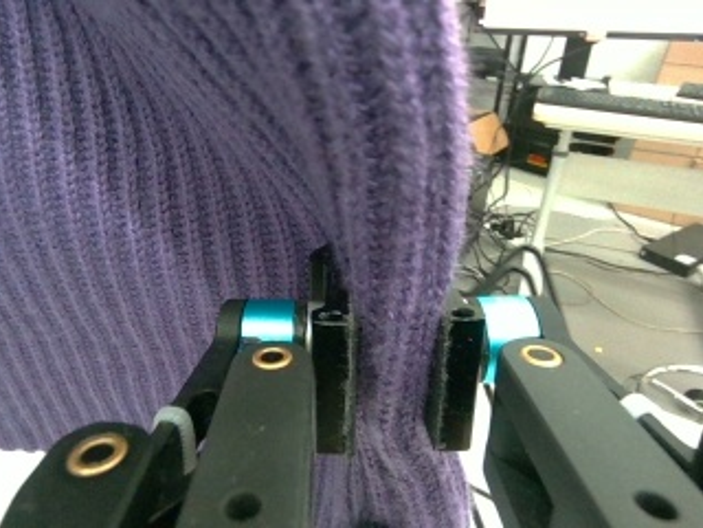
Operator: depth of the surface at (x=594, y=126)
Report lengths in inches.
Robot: It's 46.8 in away.
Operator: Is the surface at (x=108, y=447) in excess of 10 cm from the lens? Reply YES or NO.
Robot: NO
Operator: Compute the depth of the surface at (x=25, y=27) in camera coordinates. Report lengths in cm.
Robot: Estimated at 9.3 cm.
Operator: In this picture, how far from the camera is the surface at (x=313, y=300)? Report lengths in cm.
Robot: About 8.9 cm.
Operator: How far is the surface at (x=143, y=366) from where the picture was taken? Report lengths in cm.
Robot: Maybe 14.6 cm.
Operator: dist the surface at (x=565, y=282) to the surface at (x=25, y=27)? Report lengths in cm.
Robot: Best guess: 188.6 cm.
